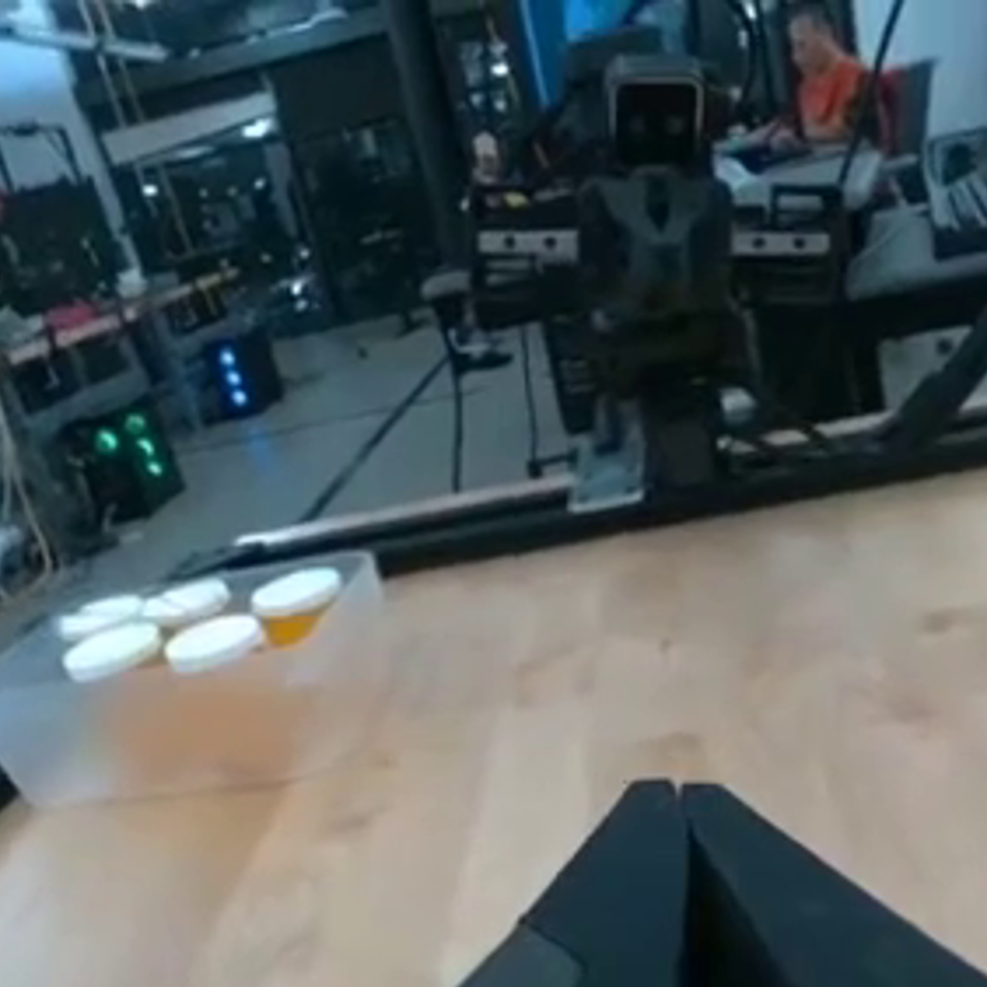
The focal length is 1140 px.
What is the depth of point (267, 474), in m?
4.16
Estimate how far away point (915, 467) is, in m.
0.72
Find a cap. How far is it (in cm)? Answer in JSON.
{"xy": [225, 642], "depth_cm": 51.5}
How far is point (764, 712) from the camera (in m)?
0.49
